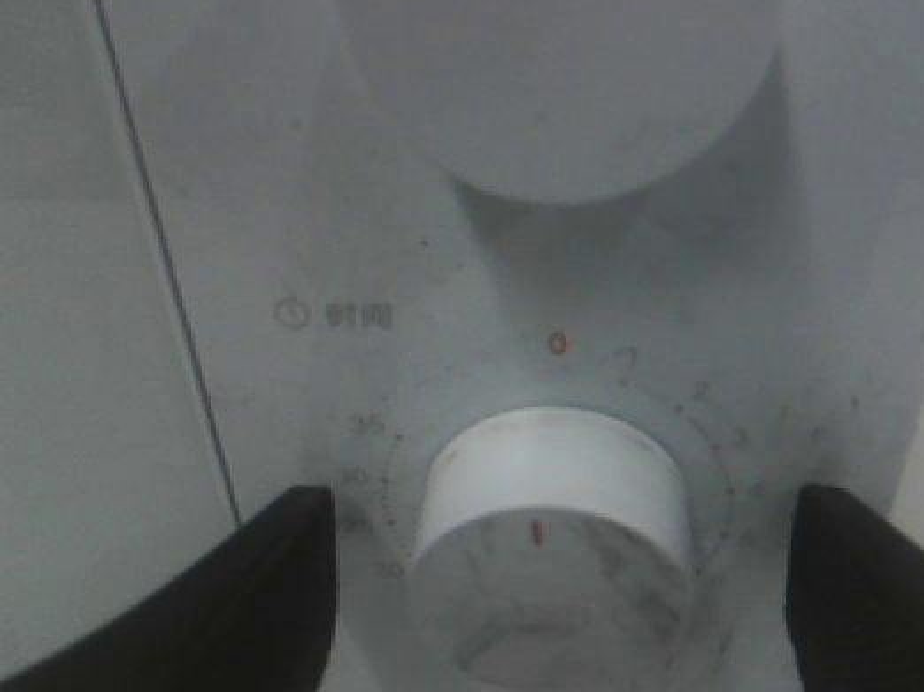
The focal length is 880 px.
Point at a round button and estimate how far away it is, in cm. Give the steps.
Pixel: (560, 64)
Opposite edges: (356, 65), (767, 65)
Size in pixels = 767 - 356 = 411 px
Real size: about 3.4 cm
Distance = focal length * real size / size in pixels = 880 * 3.4 / 411 = 7.3 cm
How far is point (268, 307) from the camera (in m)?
0.107
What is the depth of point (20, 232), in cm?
10.4
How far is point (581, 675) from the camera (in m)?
0.118
